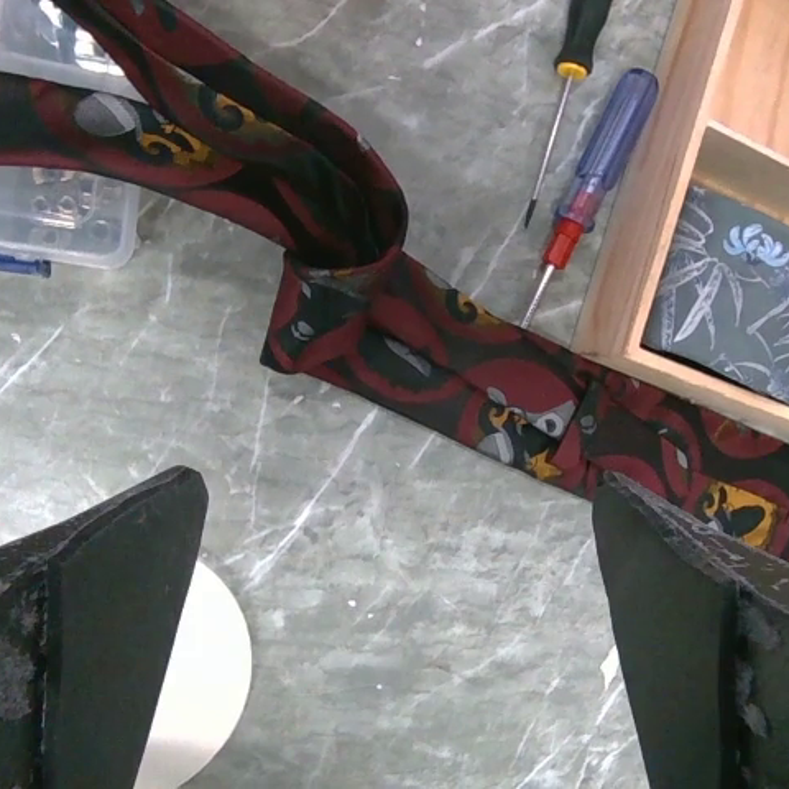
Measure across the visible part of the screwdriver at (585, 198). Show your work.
Real span ≈ 13.4 cm
Edge pixels: (525, 326), (646, 70)
Span in the image = √((646 - 525)² + (326 - 70)²) = 283 px
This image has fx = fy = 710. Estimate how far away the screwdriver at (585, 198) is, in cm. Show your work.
Distance from the camera = focal length · real span / span in the image = 710 · 13.4 / 283 = 33.6 cm
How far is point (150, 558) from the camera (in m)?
0.12
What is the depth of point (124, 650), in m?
0.11
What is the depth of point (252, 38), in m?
0.30
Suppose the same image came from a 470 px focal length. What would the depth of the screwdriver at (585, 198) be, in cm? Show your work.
Distance from the camera = focal length · real span / span in the image = 470 · 13.4 / 283 = 22.3 cm
